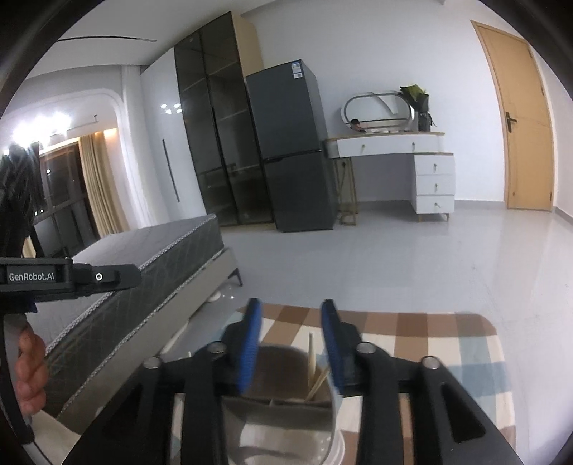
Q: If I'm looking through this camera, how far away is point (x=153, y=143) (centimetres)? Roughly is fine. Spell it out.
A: Two hundred three centimetres.
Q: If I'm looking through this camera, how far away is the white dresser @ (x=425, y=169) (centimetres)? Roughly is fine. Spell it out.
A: One hundred thirty-five centimetres.
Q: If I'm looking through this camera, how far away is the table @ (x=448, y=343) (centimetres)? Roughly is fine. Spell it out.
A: Twenty-nine centimetres.
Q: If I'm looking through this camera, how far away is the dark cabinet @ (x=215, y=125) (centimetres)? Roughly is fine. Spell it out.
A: One hundred seventy-three centimetres.
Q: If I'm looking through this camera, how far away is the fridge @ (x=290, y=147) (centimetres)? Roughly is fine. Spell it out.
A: One hundred fifty-four centimetres.
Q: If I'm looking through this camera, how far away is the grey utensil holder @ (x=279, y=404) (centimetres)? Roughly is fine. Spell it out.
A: Fifteen centimetres.
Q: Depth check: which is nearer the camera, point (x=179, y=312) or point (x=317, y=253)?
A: Point (x=179, y=312).
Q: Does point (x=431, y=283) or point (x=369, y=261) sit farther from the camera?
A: Point (x=369, y=261).
